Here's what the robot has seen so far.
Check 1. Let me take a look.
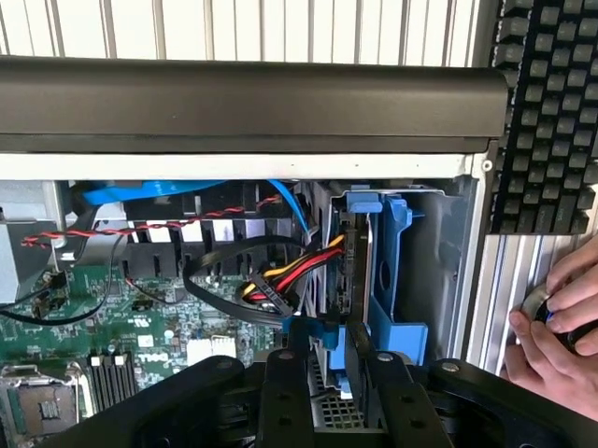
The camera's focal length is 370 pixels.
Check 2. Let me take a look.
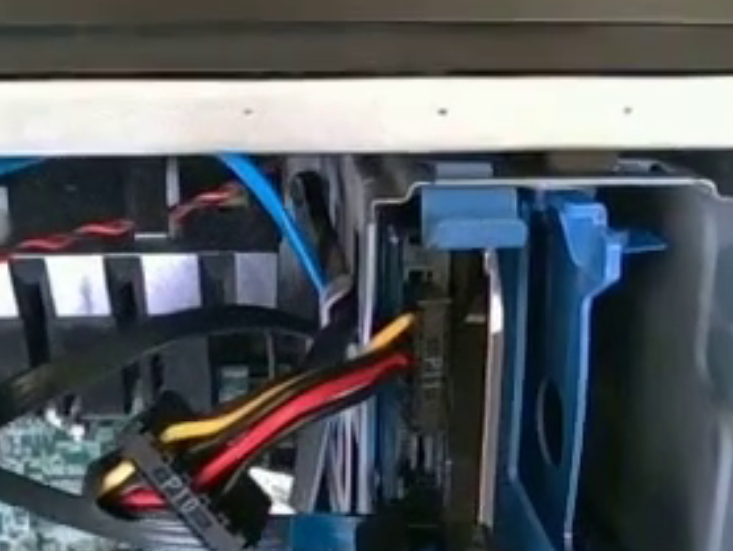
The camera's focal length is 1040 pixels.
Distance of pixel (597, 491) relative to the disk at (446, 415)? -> 99 mm
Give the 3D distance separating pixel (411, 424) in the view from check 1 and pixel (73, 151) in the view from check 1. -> 157 mm
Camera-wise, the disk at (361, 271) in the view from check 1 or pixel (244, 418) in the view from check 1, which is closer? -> pixel (244, 418) in the view from check 1
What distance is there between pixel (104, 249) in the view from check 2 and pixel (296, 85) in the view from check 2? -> 89 mm
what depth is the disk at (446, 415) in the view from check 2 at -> 187 mm
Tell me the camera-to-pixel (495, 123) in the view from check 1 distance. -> 163 mm
